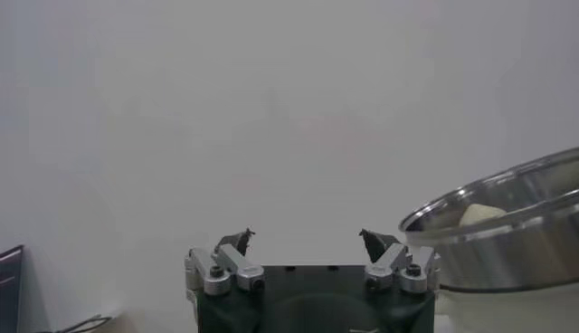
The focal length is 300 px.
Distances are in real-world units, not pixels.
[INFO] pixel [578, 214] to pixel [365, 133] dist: 15.4 inches
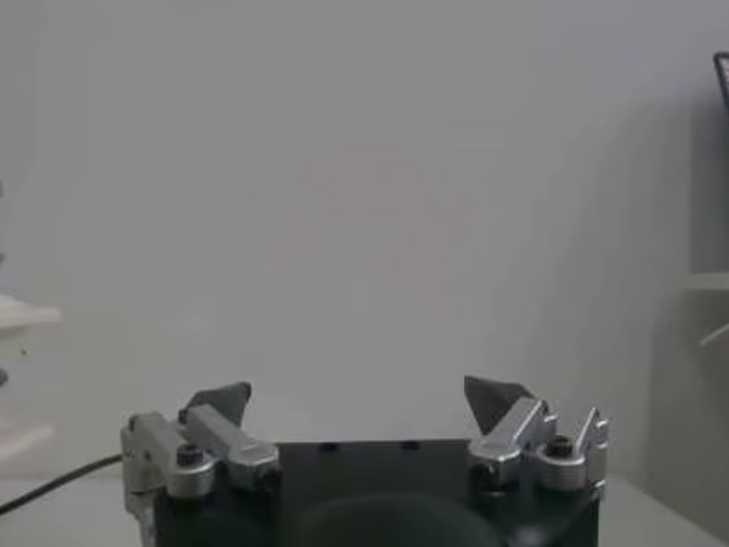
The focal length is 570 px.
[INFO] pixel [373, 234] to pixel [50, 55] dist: 15.4 inches
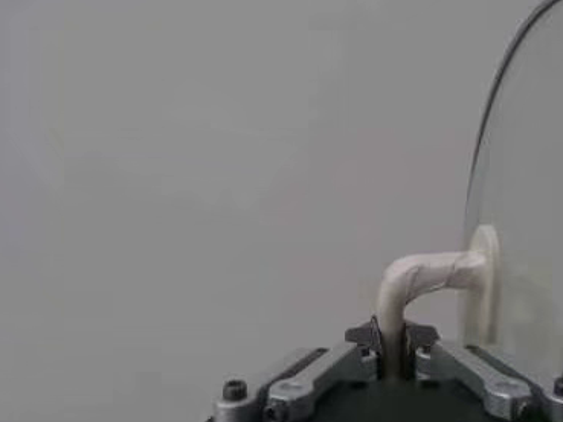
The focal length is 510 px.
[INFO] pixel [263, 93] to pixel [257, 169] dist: 3.5 inches
